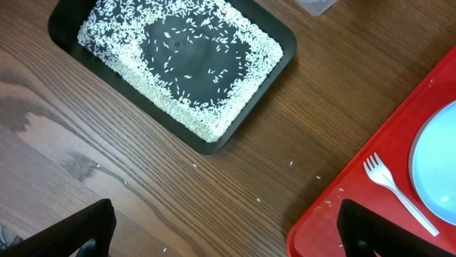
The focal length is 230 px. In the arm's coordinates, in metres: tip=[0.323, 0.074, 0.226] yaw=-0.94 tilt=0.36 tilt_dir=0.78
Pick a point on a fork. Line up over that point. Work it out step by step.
Fork: at (379, 173)
Going straight down, the gripper lands at: (237, 136)
Gap right in the picture ≈ 0.199 m
Gap up in the picture ≈ -0.050 m
Picture right, in the arm's axes = (cos(yaw), sin(yaw)) = (cos(-0.94), sin(-0.94)) = (0.590, -0.808)
Picture up, in the arm's axes = (-sin(yaw), cos(yaw)) = (0.808, 0.590)
Move = gap right × picture right + gap up × picture up = 0.199 × (0.590, -0.808) + (-0.050) × (0.808, 0.590) = (0.077, -0.190) m
Target = tip + move = (0.323, 0.074) + (0.077, -0.190) = (0.400, -0.116) m
Length of the move = √(0.077² + (-0.190)²) = 0.205 m
Already lined up (within 0.02 m)? 0.205 ≥ 0.02, so no
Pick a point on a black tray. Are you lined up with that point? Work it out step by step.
Black tray: at (72, 11)
Going straight down, the gripper lands at: (237, 136)
Gap right in the picture ≈ -0.218 m
Gap up in the picture ≈ 0.165 m
Picture right, in the arm's axes = (cos(yaw), sin(yaw)) = (cos(-0.94), sin(-0.94)) = (0.590, -0.808)
Picture up, in the arm's axes = (-sin(yaw), cos(yaw)) = (0.808, 0.590)
Move = gap right × picture right + gap up × picture up = -0.218 × (0.590, -0.808) + 0.165 × (0.808, 0.590) = (0.005, 0.273) m
Target = tip + move = (0.323, 0.074) + (0.005, 0.273) = (0.328, 0.347) m
Length of the move = √(0.005² + 0.273²) = 0.273 m
Lined up (within 0.02 m)? 0.273 ≥ 0.02, so no
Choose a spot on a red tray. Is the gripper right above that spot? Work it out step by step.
Red tray: at (314, 241)
Going straight down, the gripper lands at: (237, 136)
Gap right in the picture ≈ 0.117 m
Gap up in the picture ≈ -0.157 m
Picture right, in the arm's axes = (cos(yaw), sin(yaw)) = (cos(-0.94), sin(-0.94)) = (0.590, -0.808)
Picture up, in the arm's axes = (-sin(yaw), cos(yaw)) = (0.808, 0.590)
Move = gap right × picture right + gap up × picture up = 0.117 × (0.590, -0.808) + (-0.157) × (0.808, 0.590) = (-0.058, -0.187) m
Target = tip + move = (0.323, 0.074) + (-0.058, -0.187) = (0.265, -0.113) m
Length of the move = √((-0.058)² + (-0.187)²) = 0.196 m
Lined up (within 0.02 m)? 0.196 ≥ 0.02, so no
